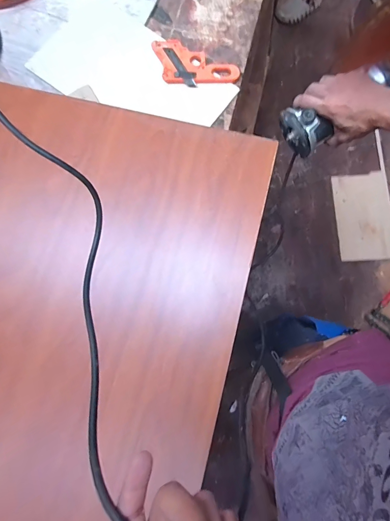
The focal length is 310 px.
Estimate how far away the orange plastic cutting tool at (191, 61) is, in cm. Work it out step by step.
Opposite edges: (151, 43), (237, 81)
True size across the line of sight ≈ 19.0 cm
Size in the image = √((237 − 151)² + (81 − 43)²) = 94 px
Distance = focal length × true size ÷ size in the image = 310 × 19.0 ÷ 94 = 62.7 cm
